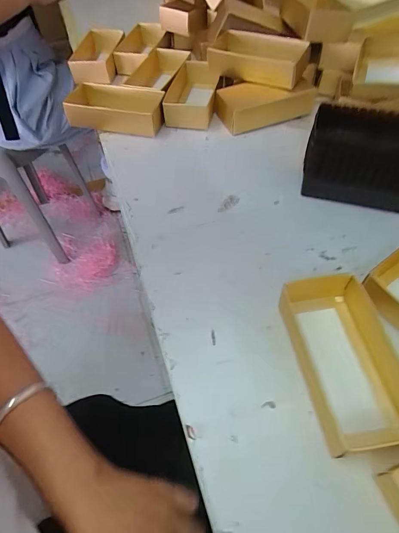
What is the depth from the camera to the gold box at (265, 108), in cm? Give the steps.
Edge pixels: (216, 115), (315, 88)
True span across the view ≈ 12.9 cm
Apparent span = √((315 − 216)² + (115 − 88)²) = 103 px
Focal length ≈ 340 px
Depth = focal length × true span / apparent span = 340 × 12.9 / 103 = 42.6 cm
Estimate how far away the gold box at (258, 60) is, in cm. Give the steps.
Edge pixels: (207, 48), (306, 67)
True span across the view ≈ 12.9 cm
Apparent span = √((306 − 207)² + (67 − 48)²) = 101 px
Depth = focal length × true span / apparent span = 340 × 12.9 / 101 = 43.4 cm
